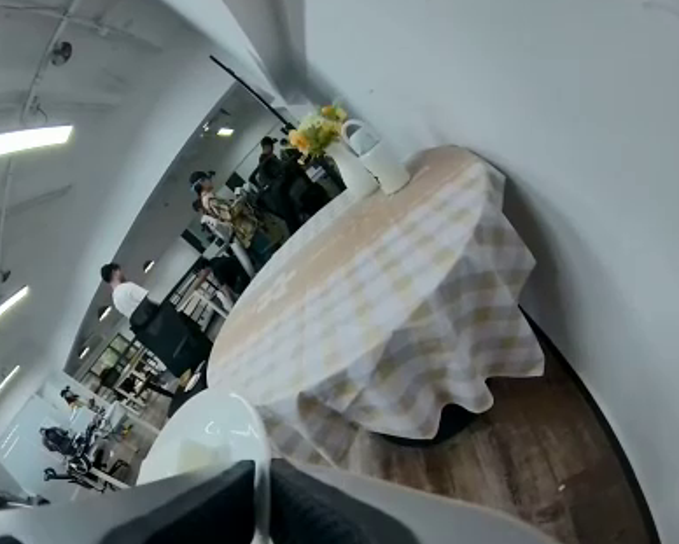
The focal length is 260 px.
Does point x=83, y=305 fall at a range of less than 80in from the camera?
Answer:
no
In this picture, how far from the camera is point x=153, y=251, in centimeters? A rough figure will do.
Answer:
418cm, roughly.
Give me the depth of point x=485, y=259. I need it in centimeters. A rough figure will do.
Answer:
It's roughly 42cm from the lens.
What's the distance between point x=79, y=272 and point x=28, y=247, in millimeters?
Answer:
About 990mm apart.
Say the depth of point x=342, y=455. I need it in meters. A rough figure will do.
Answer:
The depth is 0.44m.
